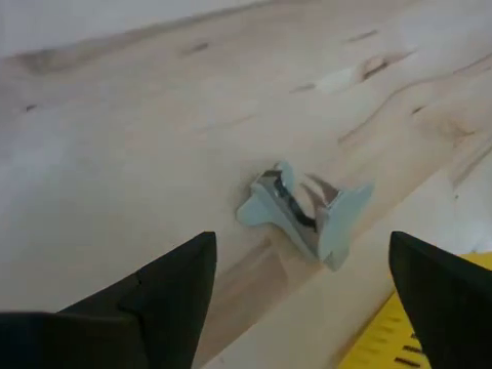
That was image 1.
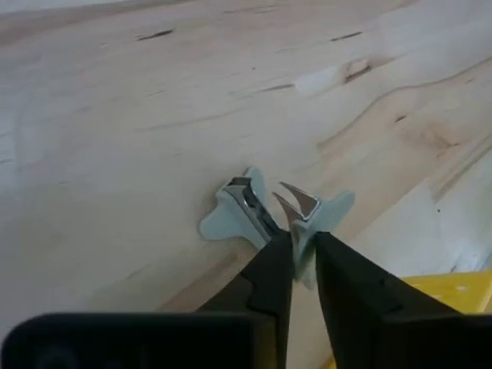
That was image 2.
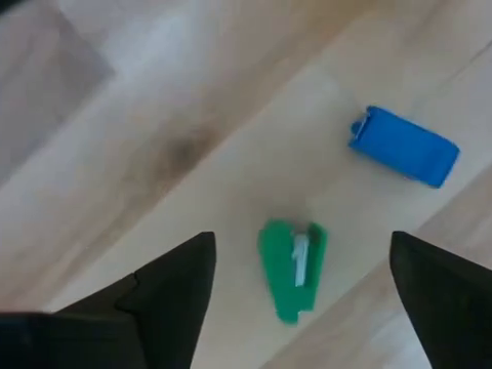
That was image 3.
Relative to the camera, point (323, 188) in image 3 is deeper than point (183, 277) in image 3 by 0.059 m.
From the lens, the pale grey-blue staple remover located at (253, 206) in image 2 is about 0.132 m away.
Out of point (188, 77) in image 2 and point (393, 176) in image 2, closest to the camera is point (188, 77) in image 2.
